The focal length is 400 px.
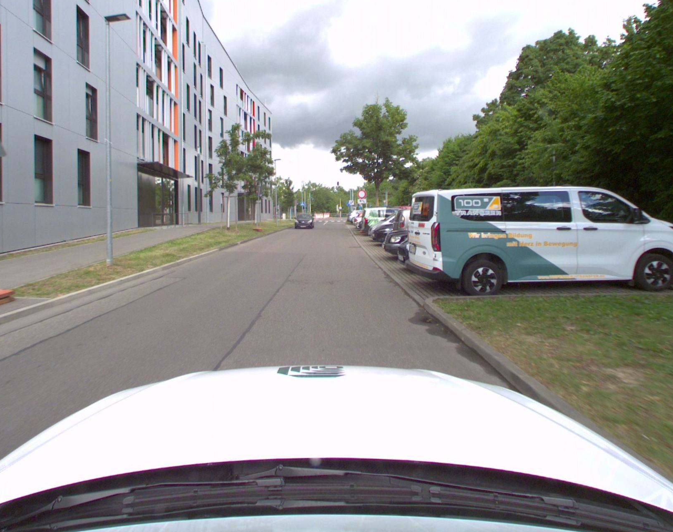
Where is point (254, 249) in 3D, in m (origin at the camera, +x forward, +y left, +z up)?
(16.13, 3.34, 0.66)

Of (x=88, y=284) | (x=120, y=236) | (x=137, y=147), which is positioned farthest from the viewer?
(x=137, y=147)

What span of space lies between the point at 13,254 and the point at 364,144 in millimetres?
20223

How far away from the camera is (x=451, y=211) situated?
7316mm

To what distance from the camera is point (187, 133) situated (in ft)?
103

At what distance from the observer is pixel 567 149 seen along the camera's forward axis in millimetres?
17147

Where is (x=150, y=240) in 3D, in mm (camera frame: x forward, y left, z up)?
(15403, 7370, 1004)

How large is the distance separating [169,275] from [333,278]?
3926 millimetres

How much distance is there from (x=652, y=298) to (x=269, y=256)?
1031 cm

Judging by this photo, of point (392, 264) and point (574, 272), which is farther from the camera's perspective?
point (392, 264)

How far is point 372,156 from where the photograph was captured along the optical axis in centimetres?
2612

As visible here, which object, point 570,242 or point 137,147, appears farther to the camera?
point 137,147

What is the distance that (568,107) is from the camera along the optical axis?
18149 millimetres

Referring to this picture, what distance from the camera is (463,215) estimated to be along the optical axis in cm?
744

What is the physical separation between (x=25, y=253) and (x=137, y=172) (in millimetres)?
11055

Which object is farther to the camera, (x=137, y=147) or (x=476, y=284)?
(x=137, y=147)

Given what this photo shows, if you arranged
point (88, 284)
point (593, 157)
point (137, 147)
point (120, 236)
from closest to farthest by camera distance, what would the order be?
point (88, 284) → point (593, 157) → point (120, 236) → point (137, 147)

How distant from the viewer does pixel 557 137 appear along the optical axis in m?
17.0

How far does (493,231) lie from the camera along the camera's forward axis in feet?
24.2

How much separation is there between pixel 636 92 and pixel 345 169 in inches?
735

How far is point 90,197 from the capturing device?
52.0 ft

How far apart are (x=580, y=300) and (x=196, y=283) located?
7196mm

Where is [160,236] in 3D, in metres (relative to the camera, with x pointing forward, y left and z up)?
(17.17, 7.80, 1.30)
